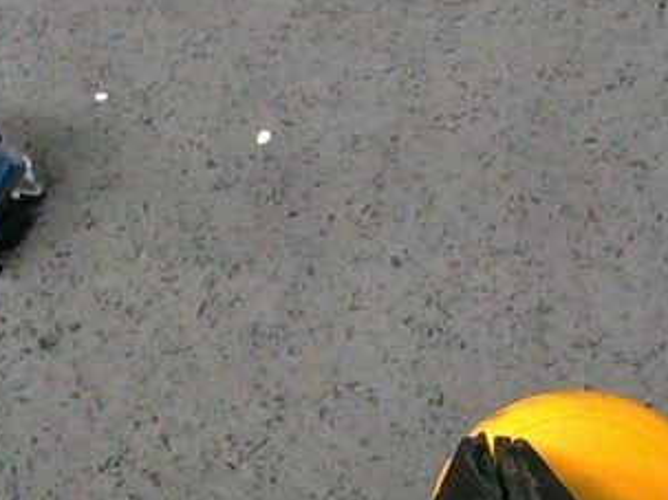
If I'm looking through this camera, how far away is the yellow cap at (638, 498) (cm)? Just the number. 10.2
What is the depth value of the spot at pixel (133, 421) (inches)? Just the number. 8.4
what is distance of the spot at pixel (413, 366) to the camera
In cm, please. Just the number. 20.9
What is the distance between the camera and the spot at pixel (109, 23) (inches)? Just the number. 11.8
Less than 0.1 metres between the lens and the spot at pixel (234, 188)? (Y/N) N.
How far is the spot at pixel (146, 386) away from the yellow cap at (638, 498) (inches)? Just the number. 5.6
